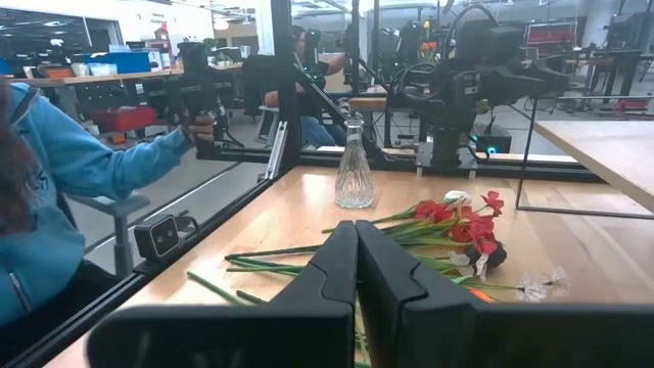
the green stem @ (194, 276) offset above or below gripper aim (wrist camera) = 19.6 cm down.
fingertips to the green stem @ (194, 276) along approach axis = 24.2 cm.
the green stem @ (194, 276) sideways correction = 17.1 cm left.
